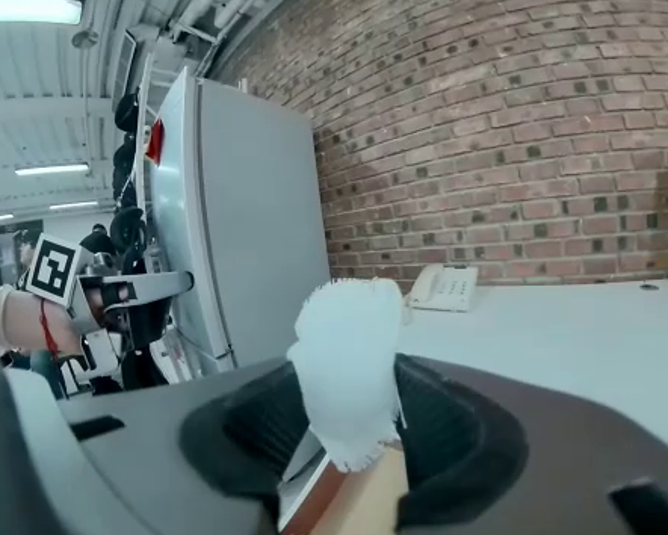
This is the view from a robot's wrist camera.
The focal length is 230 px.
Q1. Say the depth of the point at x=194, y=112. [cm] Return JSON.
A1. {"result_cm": 49.8}

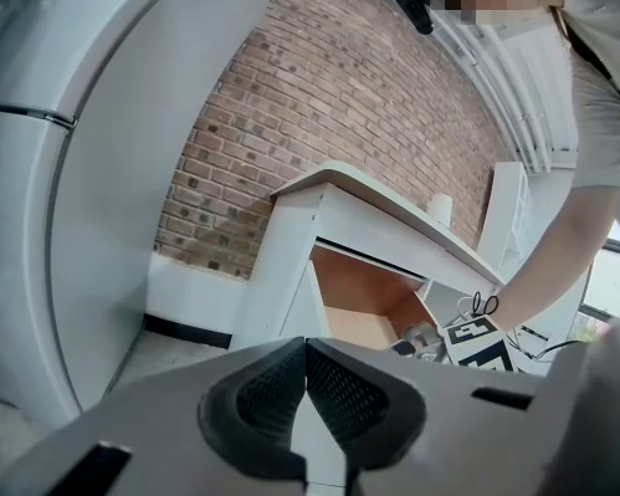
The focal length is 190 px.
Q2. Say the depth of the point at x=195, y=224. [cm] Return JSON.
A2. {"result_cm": 65.9}

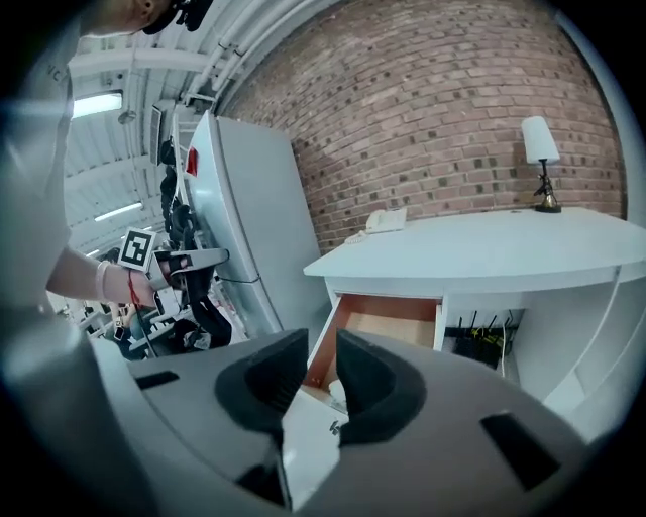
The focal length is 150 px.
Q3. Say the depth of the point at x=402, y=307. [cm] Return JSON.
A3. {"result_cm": 37.8}

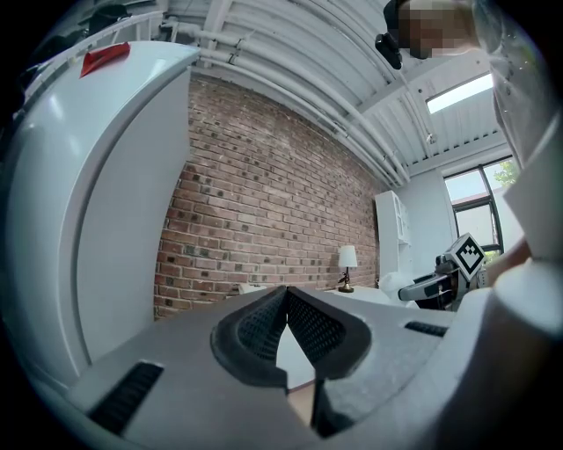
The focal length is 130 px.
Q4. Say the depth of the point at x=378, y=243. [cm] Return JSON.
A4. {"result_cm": 158.9}

